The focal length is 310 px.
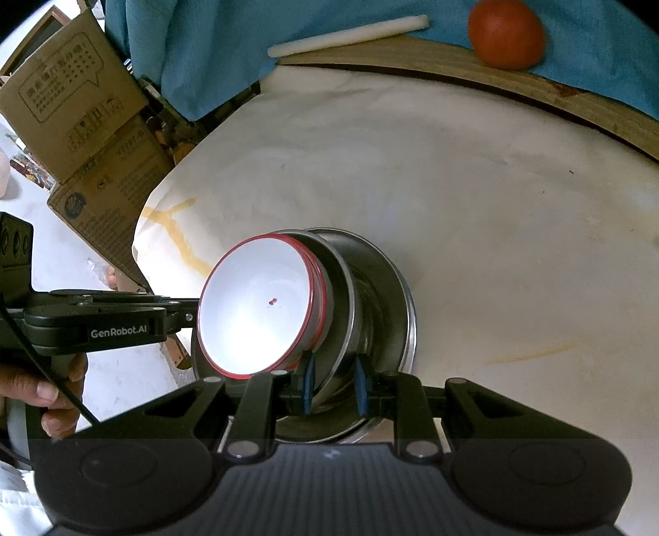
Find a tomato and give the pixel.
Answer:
(506,35)

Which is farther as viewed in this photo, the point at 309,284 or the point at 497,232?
the point at 497,232

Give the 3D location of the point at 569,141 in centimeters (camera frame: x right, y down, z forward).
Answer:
(21.5, -13.1, 19.3)

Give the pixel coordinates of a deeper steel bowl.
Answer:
(391, 305)

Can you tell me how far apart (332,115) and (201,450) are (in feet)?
1.237

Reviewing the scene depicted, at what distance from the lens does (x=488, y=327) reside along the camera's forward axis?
0.604 ft

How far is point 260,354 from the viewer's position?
151 mm

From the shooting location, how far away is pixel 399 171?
26.4cm

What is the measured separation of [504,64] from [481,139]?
0.263 ft

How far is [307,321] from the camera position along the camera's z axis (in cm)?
14.0

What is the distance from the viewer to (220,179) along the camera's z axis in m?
0.366

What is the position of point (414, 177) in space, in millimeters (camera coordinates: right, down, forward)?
(73, -96, 255)

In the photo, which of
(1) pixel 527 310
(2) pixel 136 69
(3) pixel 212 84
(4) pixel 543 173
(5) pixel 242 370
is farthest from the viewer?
(3) pixel 212 84

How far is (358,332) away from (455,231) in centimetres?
12.7

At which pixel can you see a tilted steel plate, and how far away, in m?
(338, 297), 0.151 m

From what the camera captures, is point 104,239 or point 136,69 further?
point 104,239

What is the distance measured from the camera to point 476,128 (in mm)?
245

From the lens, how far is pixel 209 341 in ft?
0.522

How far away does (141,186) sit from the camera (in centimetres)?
40.2

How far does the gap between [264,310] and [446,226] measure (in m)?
0.153
